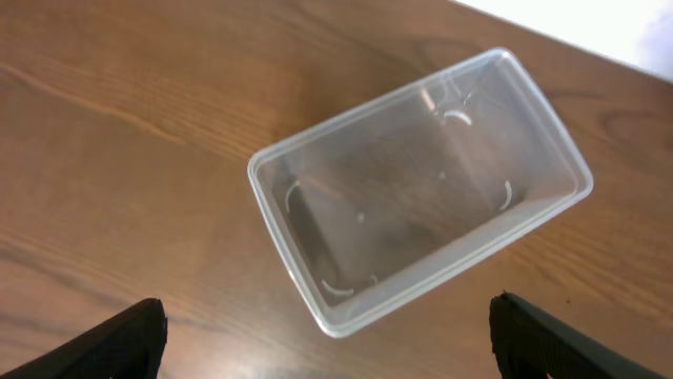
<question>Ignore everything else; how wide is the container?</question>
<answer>18.6 centimetres</answer>
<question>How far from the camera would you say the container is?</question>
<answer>43.4 centimetres</answer>
